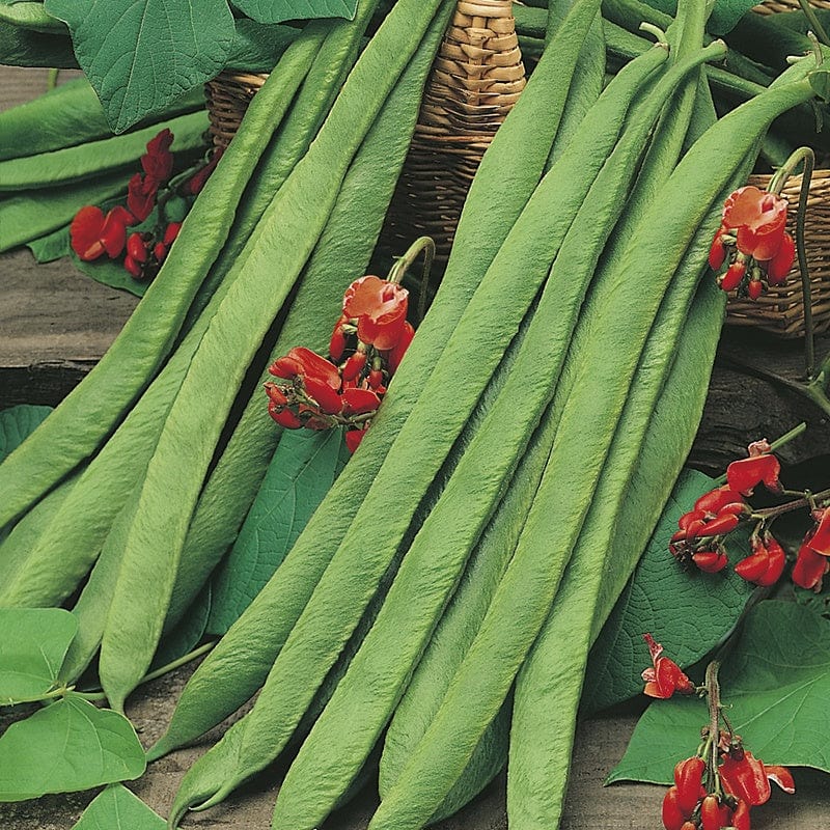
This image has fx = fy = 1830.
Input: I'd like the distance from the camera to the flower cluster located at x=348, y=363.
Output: 22.4 inches
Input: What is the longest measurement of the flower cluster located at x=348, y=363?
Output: 2.2 inches
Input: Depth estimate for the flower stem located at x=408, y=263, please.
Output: 22.6 inches
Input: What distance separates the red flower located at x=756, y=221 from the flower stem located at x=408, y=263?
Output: 4.3 inches
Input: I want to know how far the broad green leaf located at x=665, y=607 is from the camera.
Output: 22.5 inches
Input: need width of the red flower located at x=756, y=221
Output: 0.9 inches
